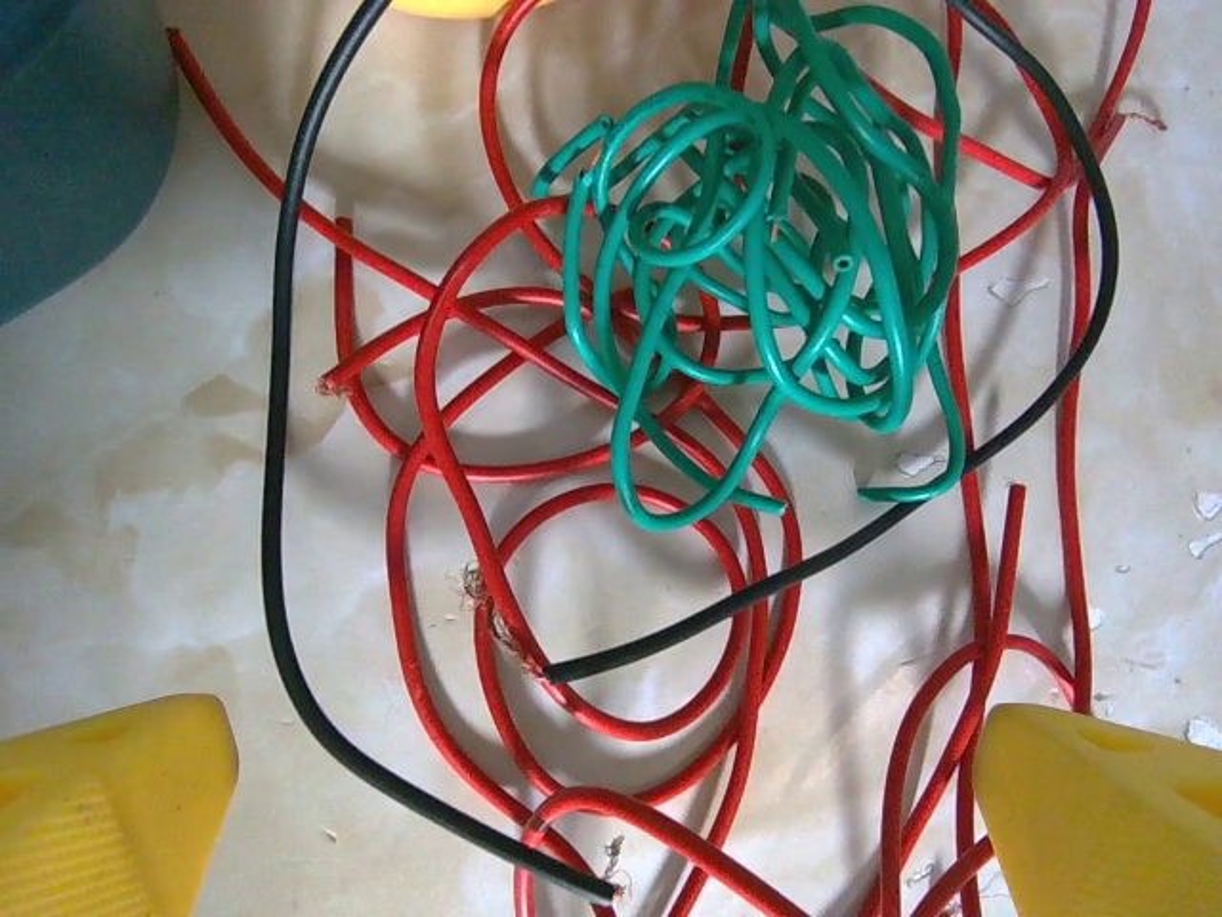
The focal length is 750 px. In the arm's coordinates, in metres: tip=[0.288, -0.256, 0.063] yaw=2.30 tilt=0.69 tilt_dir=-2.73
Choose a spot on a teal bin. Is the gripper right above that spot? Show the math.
Teal bin: at (86, 65)
Where the gripper would land: (540, 697)
Offset right in the image ≈ -0.067 m
Offset up in the image ≈ 0.081 m
Image right, in the arm's axes = (cos(yaw), sin(yaw)) = (cos(2.30), sin(2.30)) = (-0.666, 0.746)
Image up, in the arm's axes = (-sin(yaw), cos(yaw)) = (-0.746, -0.666)
Move = offset right × image right + offset up × image up = -0.067 × (-0.666, 0.746) + 0.081 × (-0.746, -0.666) = (-0.016, -0.104) m
Goal = tip + move = (0.288, -0.256) + (-0.016, -0.104) = (0.272, -0.360) m
Distance to move = √((-0.016)² + (-0.104)²) = 0.105 m
Lined up (within 0.02 m)? 0.105 ≥ 0.02, so no
